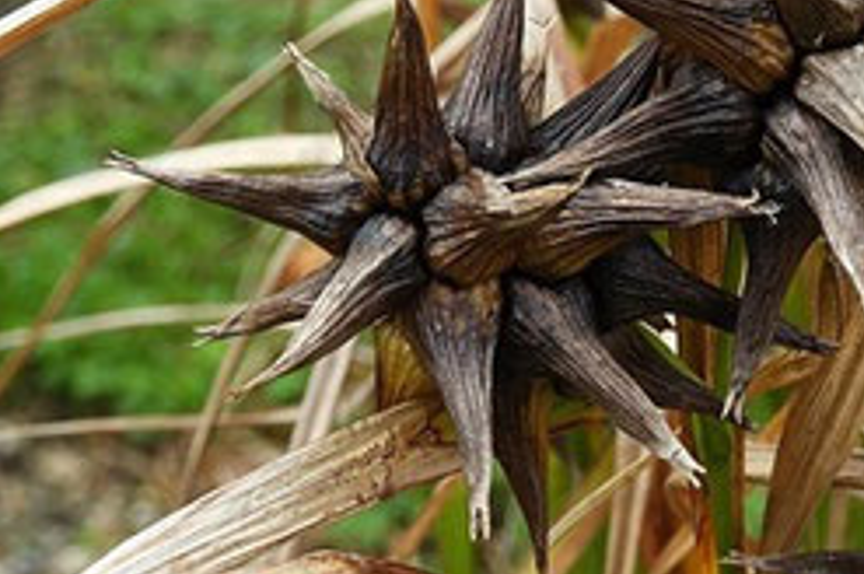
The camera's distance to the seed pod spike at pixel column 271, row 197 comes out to 13.7 cm.
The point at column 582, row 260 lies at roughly 13.9 cm from the camera.
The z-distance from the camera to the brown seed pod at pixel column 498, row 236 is 13.5 cm.
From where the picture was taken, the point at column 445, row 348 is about 13.8 cm away.
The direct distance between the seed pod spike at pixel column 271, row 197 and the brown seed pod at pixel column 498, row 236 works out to 1.1 cm.
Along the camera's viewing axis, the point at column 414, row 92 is 13.7 cm out.
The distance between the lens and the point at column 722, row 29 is 13.7 cm.
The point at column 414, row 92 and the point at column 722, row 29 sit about 1.5 cm from each other.
